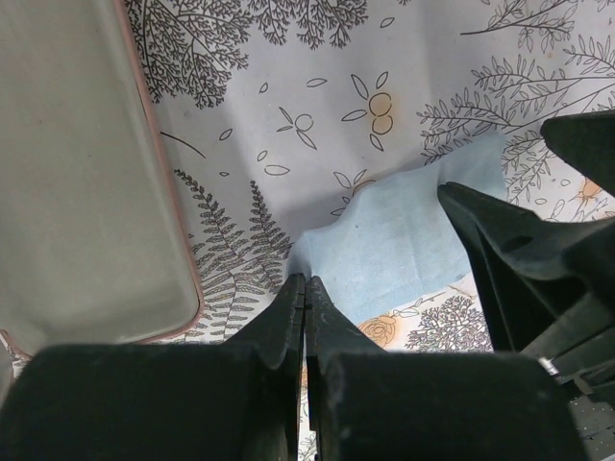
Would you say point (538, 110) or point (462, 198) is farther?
point (538, 110)

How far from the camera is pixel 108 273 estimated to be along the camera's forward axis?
0.147m

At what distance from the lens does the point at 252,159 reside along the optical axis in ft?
0.469

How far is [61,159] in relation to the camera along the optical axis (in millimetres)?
125

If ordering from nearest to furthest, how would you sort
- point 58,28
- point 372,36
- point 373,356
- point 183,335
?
1. point 373,356
2. point 58,28
3. point 372,36
4. point 183,335

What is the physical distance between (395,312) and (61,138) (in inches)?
6.55

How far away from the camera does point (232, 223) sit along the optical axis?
152 mm

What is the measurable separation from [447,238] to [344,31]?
10.6 cm

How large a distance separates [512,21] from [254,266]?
0.145 meters

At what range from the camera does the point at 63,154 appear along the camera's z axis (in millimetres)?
125

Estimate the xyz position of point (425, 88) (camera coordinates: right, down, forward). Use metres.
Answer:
(0.047, -0.058, 0.149)

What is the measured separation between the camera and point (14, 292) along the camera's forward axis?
140 millimetres

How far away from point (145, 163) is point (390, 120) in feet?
0.313

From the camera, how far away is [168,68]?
122mm

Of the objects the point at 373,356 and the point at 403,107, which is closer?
the point at 373,356

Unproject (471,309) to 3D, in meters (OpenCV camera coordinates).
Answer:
(0.094, 0.044, 0.216)

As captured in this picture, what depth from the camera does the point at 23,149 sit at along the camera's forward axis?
121mm

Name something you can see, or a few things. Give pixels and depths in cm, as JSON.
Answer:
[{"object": "light blue cloth", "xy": [404, 240], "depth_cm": 17.8}]
